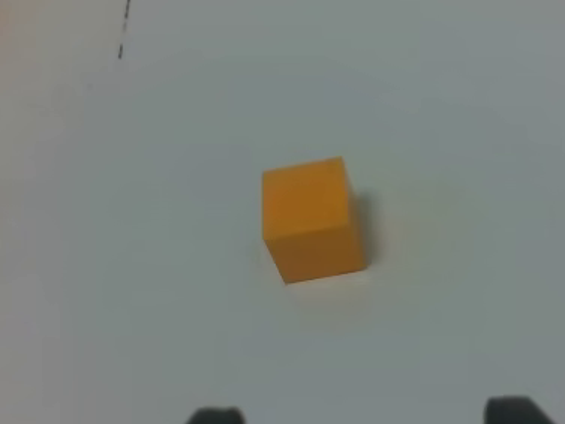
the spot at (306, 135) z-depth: 50 cm.
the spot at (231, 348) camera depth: 43 cm.
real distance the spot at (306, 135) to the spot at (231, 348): 13 cm.
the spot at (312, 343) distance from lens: 42 cm.
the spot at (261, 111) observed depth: 52 cm.
